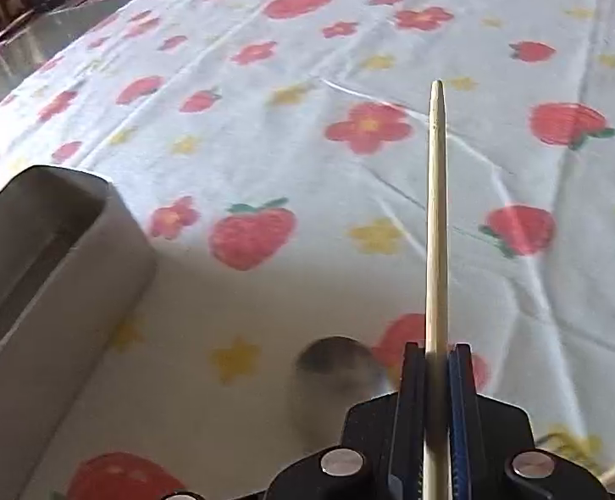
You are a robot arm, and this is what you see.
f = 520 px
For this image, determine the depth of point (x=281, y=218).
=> ~0.290 m
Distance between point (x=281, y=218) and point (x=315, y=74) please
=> ~0.162 m
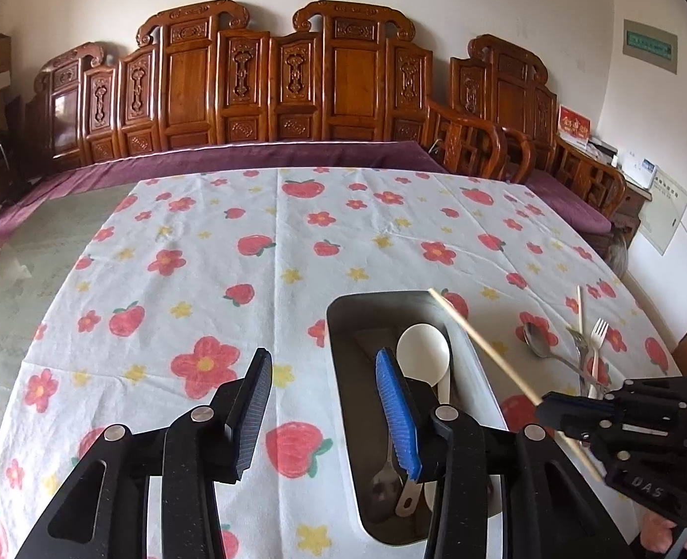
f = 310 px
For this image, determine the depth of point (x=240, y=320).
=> ~0.308 m
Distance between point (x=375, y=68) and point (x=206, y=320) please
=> ~1.233 m
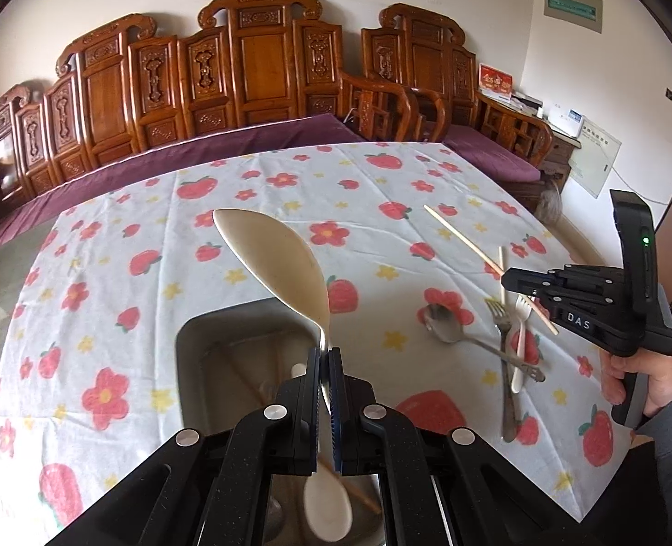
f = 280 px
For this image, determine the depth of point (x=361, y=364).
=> ~0.257 m
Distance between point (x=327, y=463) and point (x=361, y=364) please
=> ~0.100 m
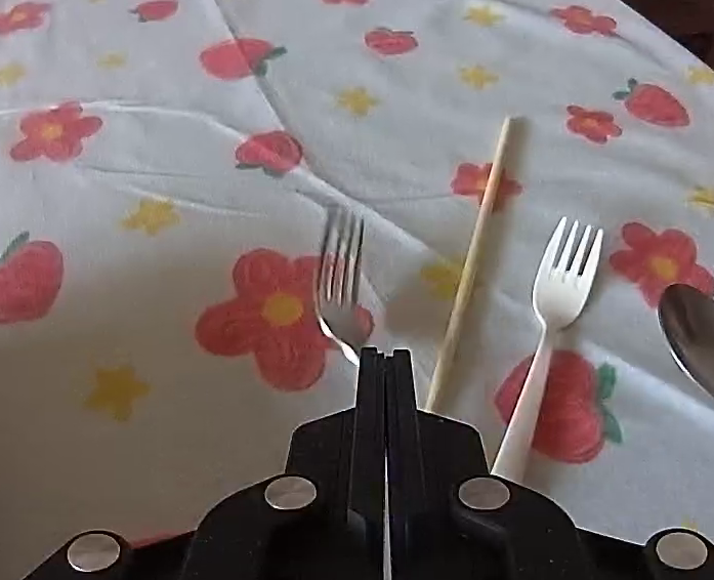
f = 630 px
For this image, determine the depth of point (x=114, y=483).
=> ~0.209 m
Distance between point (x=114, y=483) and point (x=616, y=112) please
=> ~0.341 m
